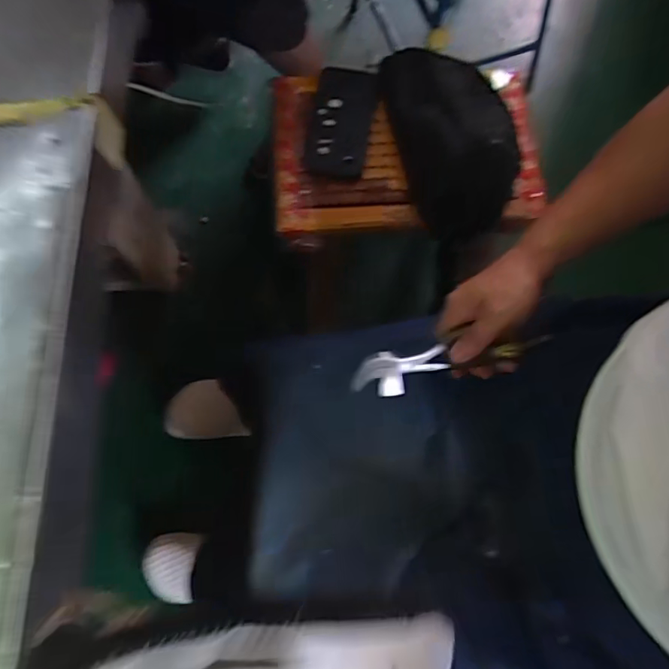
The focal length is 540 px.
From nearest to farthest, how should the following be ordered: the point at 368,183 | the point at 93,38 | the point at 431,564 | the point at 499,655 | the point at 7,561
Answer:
the point at 7,561 < the point at 499,655 < the point at 431,564 < the point at 93,38 < the point at 368,183

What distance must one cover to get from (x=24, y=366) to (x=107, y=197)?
55.4 cm

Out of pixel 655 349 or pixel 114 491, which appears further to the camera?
pixel 114 491

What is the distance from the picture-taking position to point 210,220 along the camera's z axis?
1.22 metres

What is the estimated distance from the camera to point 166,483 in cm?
114.4

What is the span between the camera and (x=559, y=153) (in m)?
1.50

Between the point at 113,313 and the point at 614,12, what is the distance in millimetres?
1433

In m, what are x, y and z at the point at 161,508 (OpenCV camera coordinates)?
(-0.366, 0.369, 1.136)

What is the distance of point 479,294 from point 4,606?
418 mm

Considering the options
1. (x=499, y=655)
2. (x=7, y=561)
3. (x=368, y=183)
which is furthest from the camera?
(x=368, y=183)

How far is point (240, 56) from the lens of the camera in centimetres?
128.6

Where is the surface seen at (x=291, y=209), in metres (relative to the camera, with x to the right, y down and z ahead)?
(-0.056, -0.162, 0.693)

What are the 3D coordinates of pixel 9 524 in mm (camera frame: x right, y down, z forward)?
(-211, 123, 348)

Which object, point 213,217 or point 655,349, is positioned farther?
point 213,217

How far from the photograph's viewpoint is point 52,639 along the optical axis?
0.865ft

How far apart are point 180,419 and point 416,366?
664 mm

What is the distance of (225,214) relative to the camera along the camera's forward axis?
122.8 centimetres

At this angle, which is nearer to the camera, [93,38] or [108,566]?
[93,38]

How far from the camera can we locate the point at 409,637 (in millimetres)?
316

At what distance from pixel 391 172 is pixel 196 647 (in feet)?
1.98

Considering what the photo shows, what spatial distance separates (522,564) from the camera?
1.587 ft

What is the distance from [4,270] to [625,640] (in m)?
0.56

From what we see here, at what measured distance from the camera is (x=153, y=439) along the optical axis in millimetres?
1133
